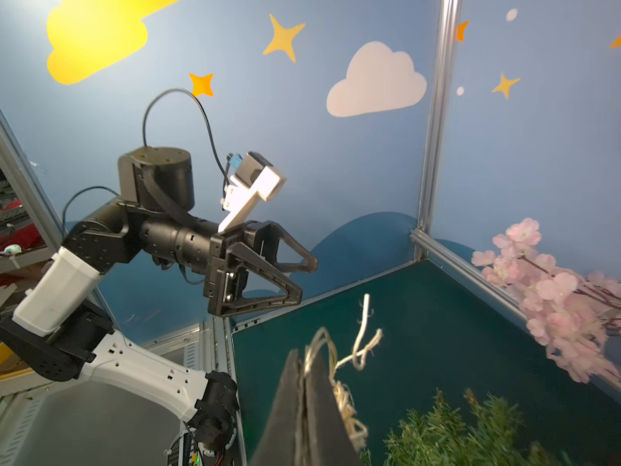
- Which one is closer up, the spot at pixel column 536, row 439 or the spot at pixel column 45, row 301? Tell me briefly.
- Closer: the spot at pixel column 45, row 301
- Which one is closer up, the spot at pixel column 568, row 356 or the spot at pixel column 82, row 65? Tell me briefly.
- Closer: the spot at pixel column 568, row 356
- Which one is closer up, the spot at pixel column 97, row 277 or the spot at pixel column 221, row 305? Tell me briefly.
- Closer: the spot at pixel column 221, row 305
- Please tell me the depth of the spot at pixel column 119, row 225 as seen from the camera. (Unit: centimeters) Tell me briefly.
- The camera is 28.8 centimeters from the spot at pixel column 119, row 225.
- how far apart the spot at pixel column 82, row 65 and the spot at pixel column 119, row 225
(Unit: centimeters) Tell me briefly.
- The distance is about 40.1 centimeters.
